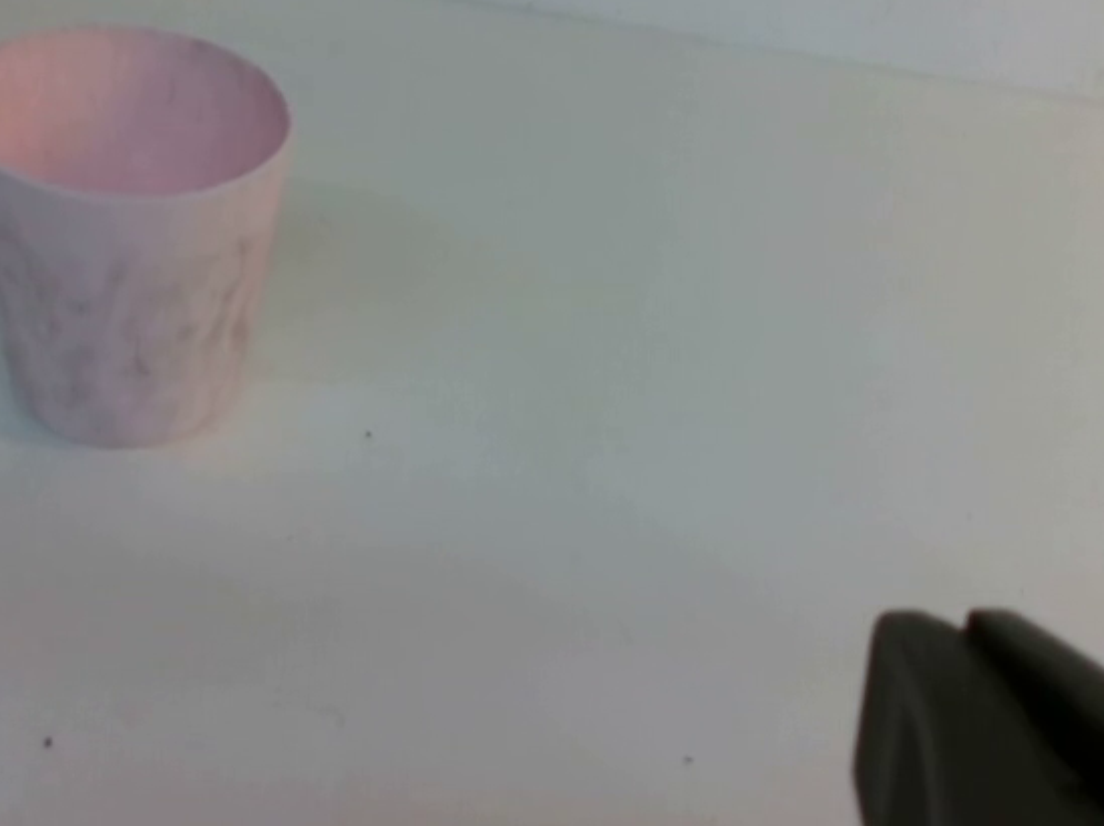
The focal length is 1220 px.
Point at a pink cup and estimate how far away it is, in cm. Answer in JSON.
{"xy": [121, 236], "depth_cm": 26.3}
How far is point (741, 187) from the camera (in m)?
0.488
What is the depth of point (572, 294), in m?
0.412
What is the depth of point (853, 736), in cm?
30.0
